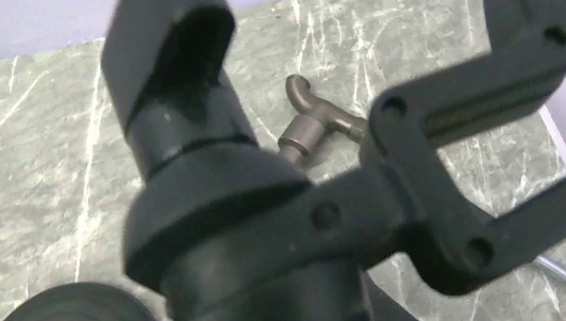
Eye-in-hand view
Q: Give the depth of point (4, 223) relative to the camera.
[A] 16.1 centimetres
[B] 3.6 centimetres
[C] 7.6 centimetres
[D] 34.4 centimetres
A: [D] 34.4 centimetres
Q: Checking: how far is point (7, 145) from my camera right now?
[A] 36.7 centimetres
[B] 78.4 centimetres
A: [A] 36.7 centimetres
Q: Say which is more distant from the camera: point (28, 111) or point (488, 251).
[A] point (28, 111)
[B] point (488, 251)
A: [A] point (28, 111)
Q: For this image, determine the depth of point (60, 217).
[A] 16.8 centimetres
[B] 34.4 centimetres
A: [B] 34.4 centimetres
